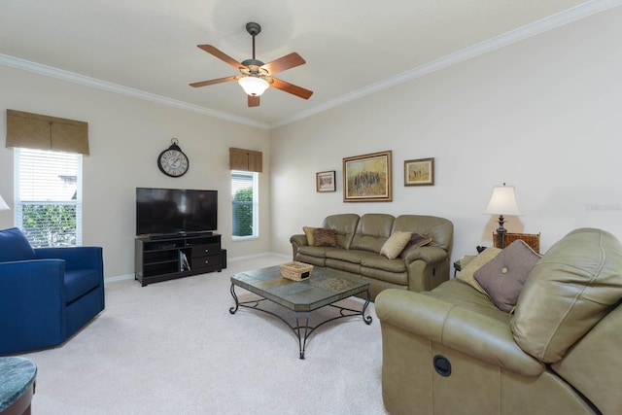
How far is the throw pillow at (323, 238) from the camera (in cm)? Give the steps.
Edges: (313, 237), (337, 237)
True span: about 36.6 cm
Span in pixels = 337 - 313 = 24 px
Focal length: about 280 px
Depth = focal length * true span / span in pixels = 280 * 36.6 / 24 = 427.0 cm
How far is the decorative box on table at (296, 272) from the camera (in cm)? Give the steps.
Edges: (279, 267), (311, 274)
True span: about 32.7 cm
Span in pixels = sqrt((311 - 279)^2 + (274 - 267)^2) = 33 px
Depth = focal length * true span / span in pixels = 280 * 32.7 / 33 = 277.5 cm
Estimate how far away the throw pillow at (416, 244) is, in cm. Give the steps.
Edges: (398, 257), (431, 238)
True span: about 44.5 cm
Span in pixels = sqrt((431 - 398)^2 + (257 - 238)^2) = 38 px
Depth = focal length * true span / span in pixels = 280 * 44.5 / 38 = 327.9 cm
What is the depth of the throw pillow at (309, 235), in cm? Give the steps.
Edges: (309, 226), (309, 245)
True span: about 29.6 cm
Span in pixels = 245 - 226 = 19 px
Depth = focal length * true span / span in pixels = 280 * 29.6 / 19 = 436.2 cm
